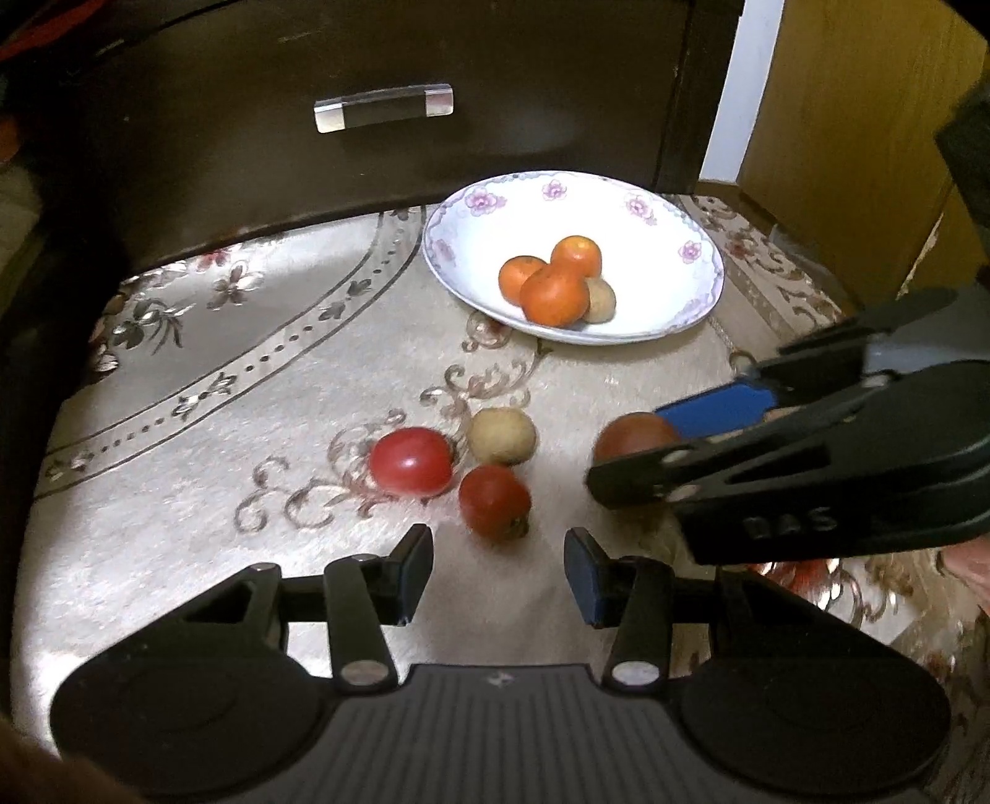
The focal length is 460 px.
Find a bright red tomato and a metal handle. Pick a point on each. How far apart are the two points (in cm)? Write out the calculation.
Bright red tomato: pixel (410, 462), depth: about 17.6 cm
Metal handle: pixel (372, 107), depth: about 22.9 cm
Offset in the image plane: about 21.8 cm
Depth offset = 22.9 - 17.6 = 5.3 cm
Total distance = sqrt(offset in the image plane^2 + depth offset^2) = sqrt(21.8^2 + 5.3^2) = 22.4 cm
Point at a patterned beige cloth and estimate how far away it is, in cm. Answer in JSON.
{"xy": [249, 372], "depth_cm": 22.6}
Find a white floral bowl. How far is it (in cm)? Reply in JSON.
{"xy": [661, 263], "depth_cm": 27.5}
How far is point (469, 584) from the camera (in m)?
0.17
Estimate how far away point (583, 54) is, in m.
0.24
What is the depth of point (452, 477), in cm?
19.7
